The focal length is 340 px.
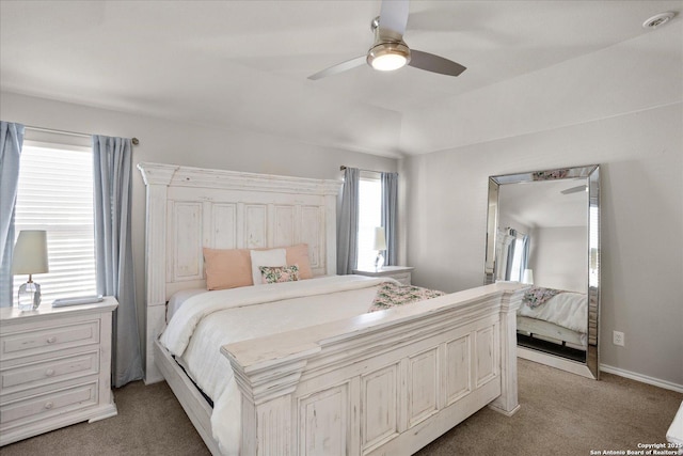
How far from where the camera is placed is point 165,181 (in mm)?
2973

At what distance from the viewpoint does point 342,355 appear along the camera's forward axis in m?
1.38

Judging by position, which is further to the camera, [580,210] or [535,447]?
[580,210]

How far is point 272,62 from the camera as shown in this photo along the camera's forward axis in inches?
109

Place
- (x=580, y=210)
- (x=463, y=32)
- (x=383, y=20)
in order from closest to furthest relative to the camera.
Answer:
(x=383, y=20)
(x=463, y=32)
(x=580, y=210)

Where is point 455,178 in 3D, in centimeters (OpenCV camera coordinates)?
(148, -64, 438)

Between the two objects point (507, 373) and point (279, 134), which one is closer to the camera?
point (507, 373)

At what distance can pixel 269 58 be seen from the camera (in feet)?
8.87

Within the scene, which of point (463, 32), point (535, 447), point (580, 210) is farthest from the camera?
point (580, 210)

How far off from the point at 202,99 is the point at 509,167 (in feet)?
10.9

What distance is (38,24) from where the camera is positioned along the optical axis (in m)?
2.09

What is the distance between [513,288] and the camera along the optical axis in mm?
2363

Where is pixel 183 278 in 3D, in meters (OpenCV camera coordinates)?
(-1.46, 0.46, 3.09)

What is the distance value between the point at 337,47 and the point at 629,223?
297 cm

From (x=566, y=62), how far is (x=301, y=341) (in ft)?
10.3

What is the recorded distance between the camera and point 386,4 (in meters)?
1.59

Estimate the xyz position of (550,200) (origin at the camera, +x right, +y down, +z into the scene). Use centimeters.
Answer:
(214, -28, 344)

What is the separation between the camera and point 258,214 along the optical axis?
141 inches

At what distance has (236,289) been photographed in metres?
2.77

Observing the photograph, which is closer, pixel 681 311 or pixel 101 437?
pixel 101 437

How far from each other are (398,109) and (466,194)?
1367 mm

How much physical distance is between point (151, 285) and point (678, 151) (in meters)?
4.56

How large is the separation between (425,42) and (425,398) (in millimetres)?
2426
